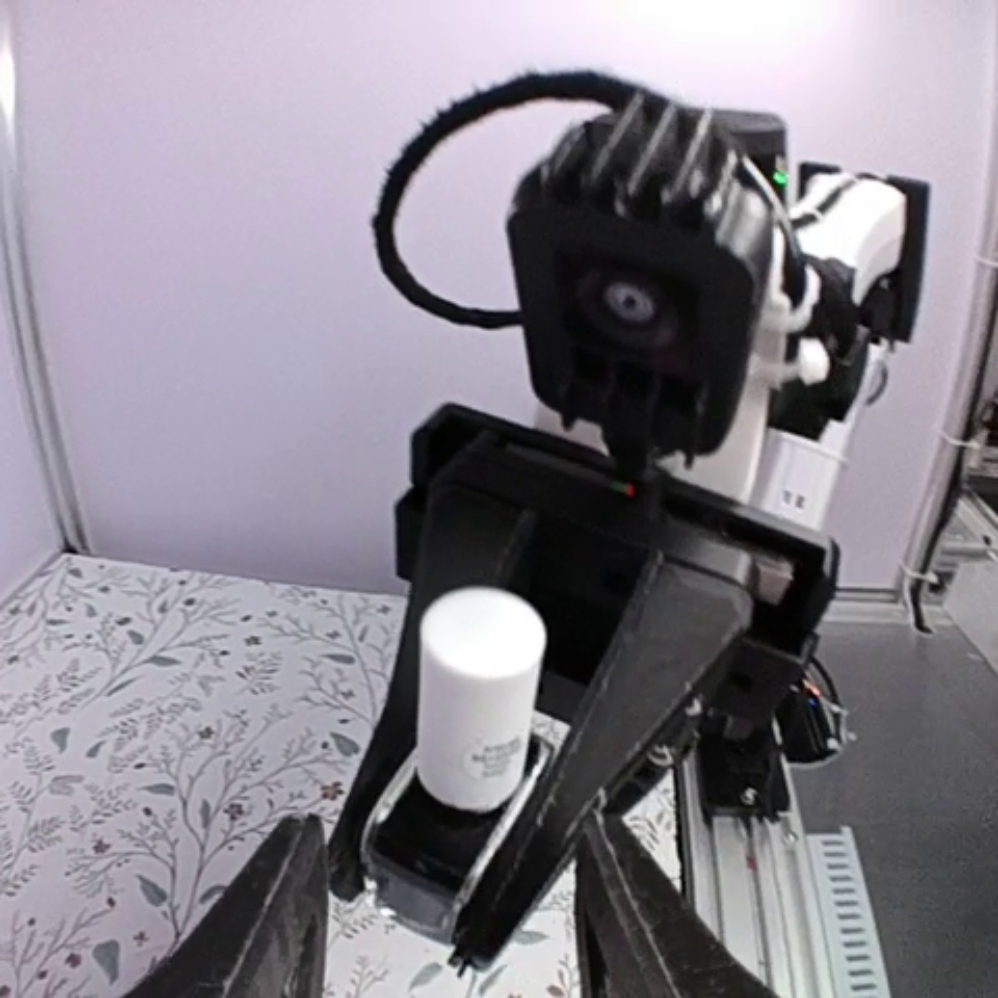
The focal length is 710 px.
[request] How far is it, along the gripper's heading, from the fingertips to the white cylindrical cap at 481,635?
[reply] 0.008 m.
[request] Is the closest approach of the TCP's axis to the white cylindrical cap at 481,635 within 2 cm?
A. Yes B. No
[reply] B
